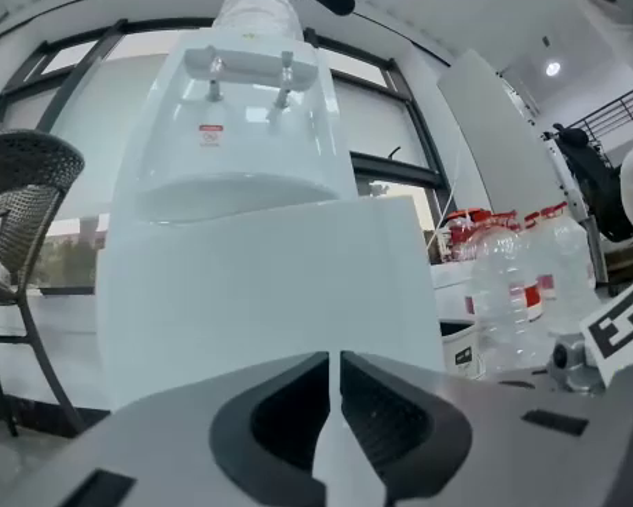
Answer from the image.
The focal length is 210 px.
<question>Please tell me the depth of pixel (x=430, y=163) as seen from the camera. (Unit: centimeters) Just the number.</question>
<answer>134.9</answer>
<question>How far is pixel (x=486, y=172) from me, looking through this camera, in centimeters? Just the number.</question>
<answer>99.8</answer>
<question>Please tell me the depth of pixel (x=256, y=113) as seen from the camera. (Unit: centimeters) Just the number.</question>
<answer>28.3</answer>
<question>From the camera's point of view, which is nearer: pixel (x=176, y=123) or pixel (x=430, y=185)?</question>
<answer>pixel (x=176, y=123)</answer>
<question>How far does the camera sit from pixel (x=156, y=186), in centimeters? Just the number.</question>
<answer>16.6</answer>
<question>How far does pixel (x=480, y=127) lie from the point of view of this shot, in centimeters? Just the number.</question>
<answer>98.2</answer>
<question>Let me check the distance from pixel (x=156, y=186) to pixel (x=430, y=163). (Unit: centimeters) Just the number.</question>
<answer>166.4</answer>
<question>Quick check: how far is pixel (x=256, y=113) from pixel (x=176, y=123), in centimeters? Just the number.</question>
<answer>11.9</answer>
